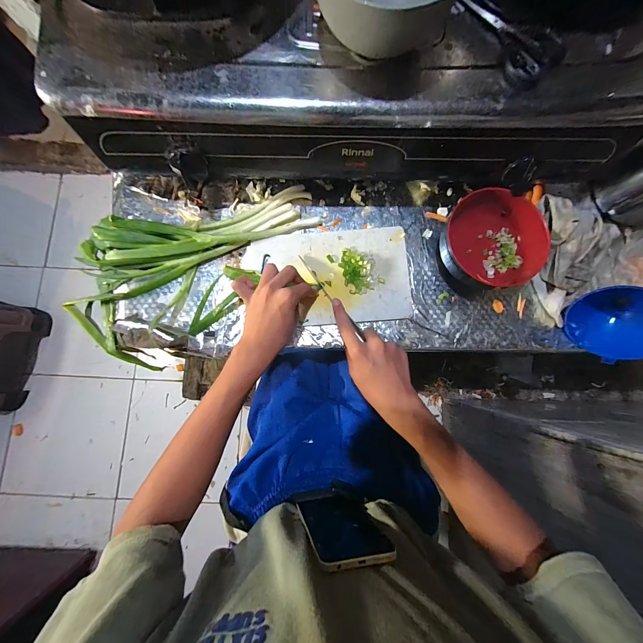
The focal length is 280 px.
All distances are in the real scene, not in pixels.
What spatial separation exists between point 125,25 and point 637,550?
0.865 m

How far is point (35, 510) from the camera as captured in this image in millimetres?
1010

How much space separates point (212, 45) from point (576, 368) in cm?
149.3

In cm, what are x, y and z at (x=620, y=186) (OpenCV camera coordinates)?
(46.2, -20.9, 43.1)

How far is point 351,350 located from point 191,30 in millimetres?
408

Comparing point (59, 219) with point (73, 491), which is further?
point (59, 219)

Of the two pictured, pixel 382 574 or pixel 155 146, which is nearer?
pixel 382 574

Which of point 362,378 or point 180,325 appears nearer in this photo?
point 362,378

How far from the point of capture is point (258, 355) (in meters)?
0.354

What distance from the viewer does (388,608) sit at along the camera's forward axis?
20.6cm

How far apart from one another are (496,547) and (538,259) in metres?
0.370

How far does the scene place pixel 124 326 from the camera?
0.384 metres

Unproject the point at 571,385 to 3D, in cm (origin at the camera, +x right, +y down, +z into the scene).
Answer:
(104.0, 26.8, 116.1)

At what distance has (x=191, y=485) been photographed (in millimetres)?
318

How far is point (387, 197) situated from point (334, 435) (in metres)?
0.404

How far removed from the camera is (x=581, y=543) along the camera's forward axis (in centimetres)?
42.1

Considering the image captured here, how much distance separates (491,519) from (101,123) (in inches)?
24.50

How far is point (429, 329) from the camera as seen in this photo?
0.436 meters

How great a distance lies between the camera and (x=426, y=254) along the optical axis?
45.2 centimetres

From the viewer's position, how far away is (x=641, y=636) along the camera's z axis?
19.6cm

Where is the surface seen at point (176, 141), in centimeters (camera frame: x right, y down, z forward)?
(-18.1, -22.6, 34.9)

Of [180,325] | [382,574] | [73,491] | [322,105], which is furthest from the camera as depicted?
[73,491]

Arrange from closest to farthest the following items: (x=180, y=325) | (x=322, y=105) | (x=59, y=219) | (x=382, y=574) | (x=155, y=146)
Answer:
(x=382, y=574)
(x=322, y=105)
(x=155, y=146)
(x=180, y=325)
(x=59, y=219)
